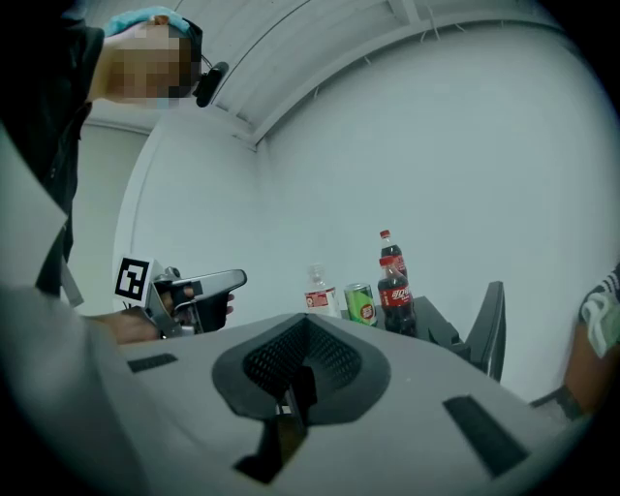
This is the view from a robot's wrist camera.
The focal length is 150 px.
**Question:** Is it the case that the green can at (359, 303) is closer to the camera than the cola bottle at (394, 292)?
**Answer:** No

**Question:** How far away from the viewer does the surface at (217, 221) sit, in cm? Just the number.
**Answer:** 90.9

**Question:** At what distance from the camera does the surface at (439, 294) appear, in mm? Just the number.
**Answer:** 537

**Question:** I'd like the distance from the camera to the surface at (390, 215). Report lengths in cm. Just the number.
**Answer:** 70.0

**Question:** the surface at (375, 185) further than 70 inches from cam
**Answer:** No

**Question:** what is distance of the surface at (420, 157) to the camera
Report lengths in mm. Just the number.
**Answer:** 589

